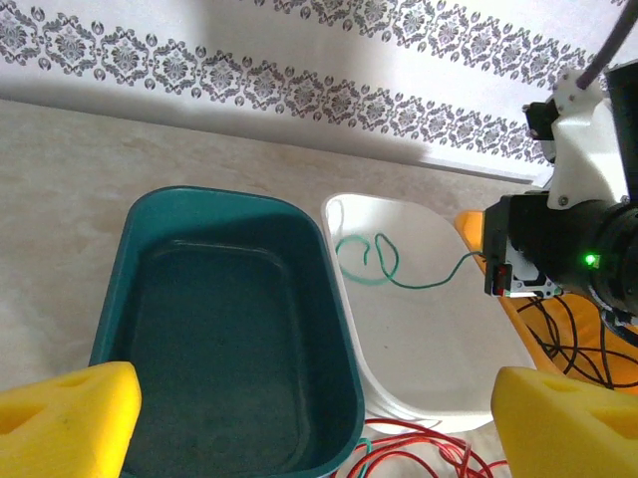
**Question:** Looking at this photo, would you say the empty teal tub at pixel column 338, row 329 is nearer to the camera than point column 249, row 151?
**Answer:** yes

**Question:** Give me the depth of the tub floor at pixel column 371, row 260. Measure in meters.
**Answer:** 0.452 meters or so.

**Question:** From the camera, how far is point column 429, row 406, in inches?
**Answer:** About 13.2 inches from the camera.

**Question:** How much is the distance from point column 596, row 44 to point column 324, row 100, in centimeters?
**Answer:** I'd say 44.3 centimeters.

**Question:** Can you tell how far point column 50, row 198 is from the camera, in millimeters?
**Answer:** 378 millimeters.

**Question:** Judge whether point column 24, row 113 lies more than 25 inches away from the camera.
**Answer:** no

